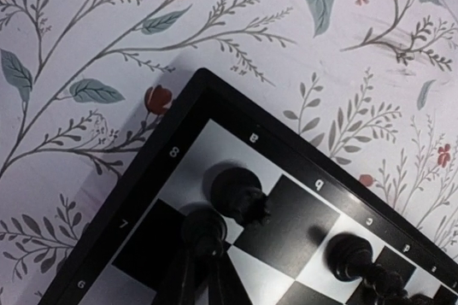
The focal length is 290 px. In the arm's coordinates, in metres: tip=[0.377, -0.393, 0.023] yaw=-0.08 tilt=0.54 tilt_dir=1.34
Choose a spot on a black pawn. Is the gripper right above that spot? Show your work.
Black pawn: at (232, 189)
Spot straight below the gripper: (201, 260)
Error right in the picture: about 0.010 m
Error up in the picture: about 0.027 m
Picture right, in the arm's axes = (cos(yaw), sin(yaw)) = (cos(-0.08), sin(-0.08)) = (0.997, -0.080)
Picture up, in the arm's axes = (-sin(yaw), cos(yaw)) = (0.080, 0.997)
Move = error right * picture right + error up * picture up = 0.010 * (0.997, -0.080) + 0.027 * (0.080, 0.997) = (0.012, 0.026) m
Goal = tip + move = (0.377, -0.393) + (0.012, 0.026) = (0.389, -0.367) m
Length of the move = sqrt(0.012^2 + 0.026^2) = 0.029 m
Lined up (within 0.02 m)? 0.029 >= 0.02, so no
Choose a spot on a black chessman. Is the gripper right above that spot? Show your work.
Black chessman: at (349, 253)
Spot straight below the gripper: (201, 260)
Error right in the picture: about 0.058 m
Error up in the picture: about -0.002 m
Picture right, in the arm's axes = (cos(yaw), sin(yaw)) = (cos(-0.08), sin(-0.08)) = (0.997, -0.080)
Picture up, in the arm's axes = (-sin(yaw), cos(yaw)) = (0.080, 0.997)
Move = error right * picture right + error up * picture up = 0.058 * (0.997, -0.080) + (-0.002) * (0.080, 0.997) = (0.058, -0.007) m
Goal = tip + move = (0.377, -0.393) + (0.058, -0.007) = (0.435, -0.400) m
Length of the move = sqrt(0.058^2 + (-0.007)^2) = 0.058 m
Lined up (within 0.02 m)? 0.058 >= 0.02, so no
